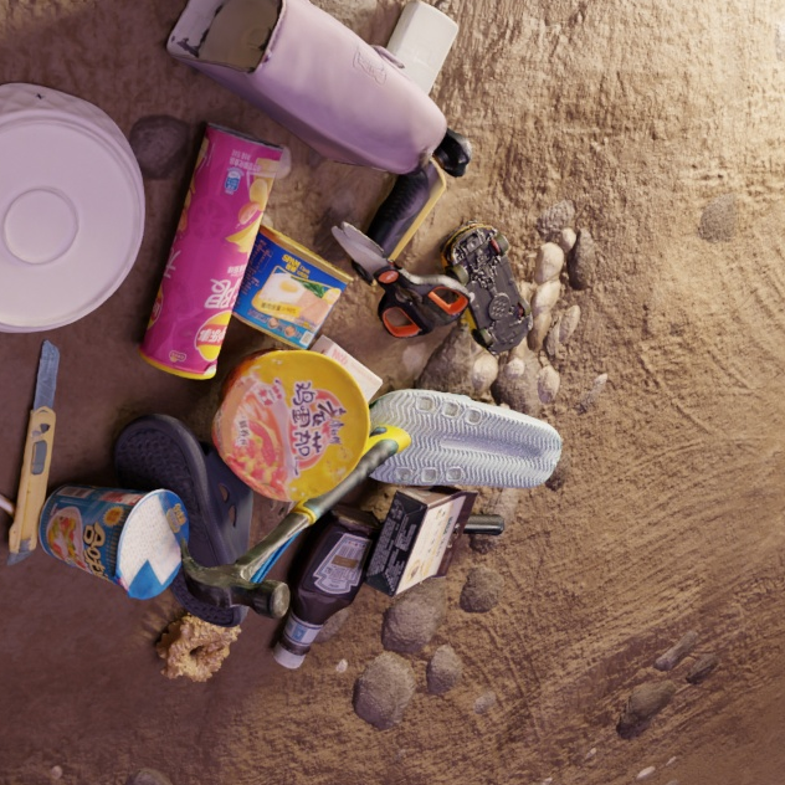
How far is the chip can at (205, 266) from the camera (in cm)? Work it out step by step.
Edges: (249, 135), (170, 373)
Physical size parallel to the image plane ≈ 21.7 cm
Apparent size = √((249 - 170)² + (373 - 135)²) = 251 px
Focal length ≈ 1140 px
Distance = focal length · physical size / apparent size = 1140 · 21.7 / 251 = 98.6 cm
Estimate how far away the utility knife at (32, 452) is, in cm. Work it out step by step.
Edges: (56, 347), (19, 562)
Physical size parallel to the image plane ≈ 19.4 cm
Apparent size = √((56 - 19)² + (562 - 347)²) = 218 px
Distance = focal length · physical size / apparent size = 1140 · 19.4 / 218 = 101.4 cm
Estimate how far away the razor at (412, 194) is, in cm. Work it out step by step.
Edges: (462, 135), (377, 245)
Physical size parallel to the image plane ≈ 13.3 cm
Apparent size = √((462 - 377)² + (245 - 135)²) = 139 px
Distance = focal length · physical size / apparent size = 1140 · 13.3 / 139 = 109.1 cm
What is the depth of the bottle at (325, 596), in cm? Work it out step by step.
Edges: (348, 507), (294, 668)
Physical size parallel to the image plane ≈ 18.9 cm
Apparent size = √((348 - 294)² + (668 - 507)²) = 170 px
Distance = focal length · physical size / apparent size = 1140 · 18.9 / 170 = 126.7 cm
